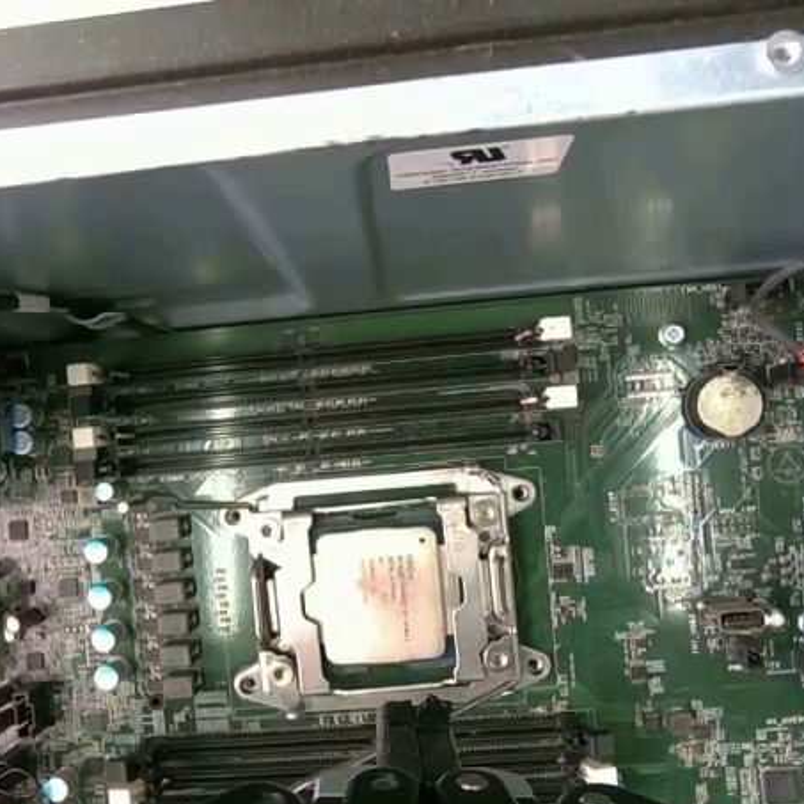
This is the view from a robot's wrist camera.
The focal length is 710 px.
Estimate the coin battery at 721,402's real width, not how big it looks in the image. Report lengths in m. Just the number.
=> 0.024
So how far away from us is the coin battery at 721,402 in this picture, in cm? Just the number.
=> 21.7
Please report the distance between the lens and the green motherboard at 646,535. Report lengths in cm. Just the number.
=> 22.4
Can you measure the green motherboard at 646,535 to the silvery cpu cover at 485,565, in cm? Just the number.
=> 5.3
